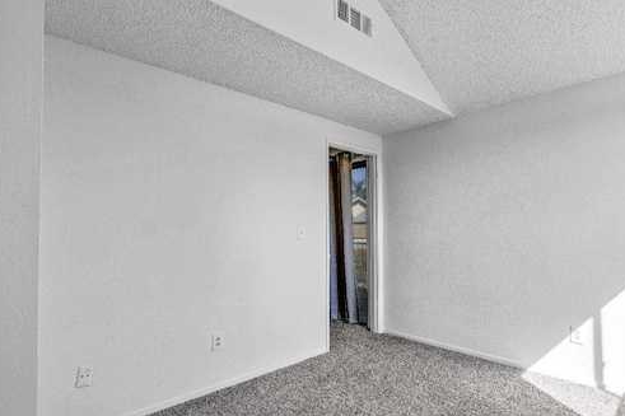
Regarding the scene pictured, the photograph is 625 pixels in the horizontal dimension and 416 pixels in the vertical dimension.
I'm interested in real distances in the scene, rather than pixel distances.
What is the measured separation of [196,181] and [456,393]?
2185mm

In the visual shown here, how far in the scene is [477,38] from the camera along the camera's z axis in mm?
2328

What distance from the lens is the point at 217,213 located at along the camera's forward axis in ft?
8.15

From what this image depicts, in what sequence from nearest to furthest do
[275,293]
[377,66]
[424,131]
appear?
[377,66] < [275,293] < [424,131]

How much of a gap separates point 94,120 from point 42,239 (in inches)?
26.6

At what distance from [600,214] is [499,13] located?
1479 mm

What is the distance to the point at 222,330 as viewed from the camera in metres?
2.46

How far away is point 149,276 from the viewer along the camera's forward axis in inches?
85.2

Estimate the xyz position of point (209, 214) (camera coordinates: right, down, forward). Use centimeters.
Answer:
(-68, 5, 244)

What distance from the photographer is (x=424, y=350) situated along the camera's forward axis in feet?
10.2

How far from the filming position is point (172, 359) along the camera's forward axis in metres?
2.23

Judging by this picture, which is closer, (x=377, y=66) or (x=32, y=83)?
(x=32, y=83)

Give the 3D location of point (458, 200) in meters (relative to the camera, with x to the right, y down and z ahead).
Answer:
(1.30, -0.06, 3.15)

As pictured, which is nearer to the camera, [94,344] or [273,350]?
[94,344]

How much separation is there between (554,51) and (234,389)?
303cm

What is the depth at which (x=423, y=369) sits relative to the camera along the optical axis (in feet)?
8.78

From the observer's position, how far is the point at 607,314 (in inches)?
90.7

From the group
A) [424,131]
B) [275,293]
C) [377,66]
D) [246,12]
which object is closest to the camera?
[246,12]

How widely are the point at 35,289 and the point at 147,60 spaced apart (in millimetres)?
1578

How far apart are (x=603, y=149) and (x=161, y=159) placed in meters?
2.89

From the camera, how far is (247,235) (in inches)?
104

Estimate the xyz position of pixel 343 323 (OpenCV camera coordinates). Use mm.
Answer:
(357, 1335, 4085)

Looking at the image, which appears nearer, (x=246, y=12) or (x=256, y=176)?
(x=246, y=12)
